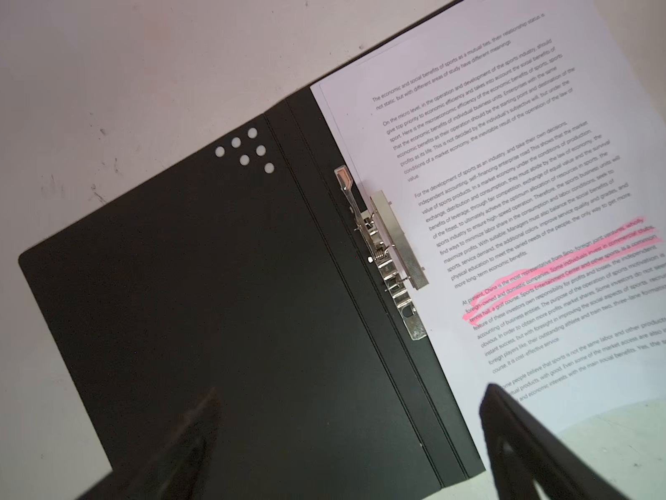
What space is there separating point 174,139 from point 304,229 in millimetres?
129

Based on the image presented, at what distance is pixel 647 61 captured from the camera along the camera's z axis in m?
0.20

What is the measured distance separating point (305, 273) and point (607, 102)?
25.8 centimetres

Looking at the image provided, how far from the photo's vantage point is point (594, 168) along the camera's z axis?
0.655 ft

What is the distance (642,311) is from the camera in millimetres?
196

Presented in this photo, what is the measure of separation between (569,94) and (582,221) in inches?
3.53

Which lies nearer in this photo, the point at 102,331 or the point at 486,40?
the point at 486,40

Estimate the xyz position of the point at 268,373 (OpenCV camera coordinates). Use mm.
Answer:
(-51, 91, 224)

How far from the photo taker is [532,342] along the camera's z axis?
0.20 m

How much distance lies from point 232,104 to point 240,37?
52 millimetres

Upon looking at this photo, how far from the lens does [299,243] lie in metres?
0.22

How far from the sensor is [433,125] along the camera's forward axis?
21.2 cm

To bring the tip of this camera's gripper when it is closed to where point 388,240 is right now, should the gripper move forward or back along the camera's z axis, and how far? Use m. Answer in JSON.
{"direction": "forward", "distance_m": 0.120}

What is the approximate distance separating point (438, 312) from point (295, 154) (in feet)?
0.53

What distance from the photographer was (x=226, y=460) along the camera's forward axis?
0.748 feet

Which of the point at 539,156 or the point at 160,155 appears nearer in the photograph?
the point at 539,156

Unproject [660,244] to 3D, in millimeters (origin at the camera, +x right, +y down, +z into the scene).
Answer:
(241, -4, 194)

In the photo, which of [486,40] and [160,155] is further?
[160,155]

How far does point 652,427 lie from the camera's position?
19.7 centimetres

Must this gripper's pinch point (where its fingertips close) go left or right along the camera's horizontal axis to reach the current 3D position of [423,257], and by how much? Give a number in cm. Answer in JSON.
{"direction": "right", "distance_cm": 6.7}

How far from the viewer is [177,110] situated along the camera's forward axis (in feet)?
0.77

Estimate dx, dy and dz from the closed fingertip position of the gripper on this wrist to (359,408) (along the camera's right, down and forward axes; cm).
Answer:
(1.8, 6.5, 12.2)

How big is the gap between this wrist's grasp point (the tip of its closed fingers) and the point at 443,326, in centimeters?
14.1

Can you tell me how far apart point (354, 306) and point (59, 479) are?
280 mm

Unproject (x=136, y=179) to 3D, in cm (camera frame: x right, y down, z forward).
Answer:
(-16.2, -5.4, 23.8)
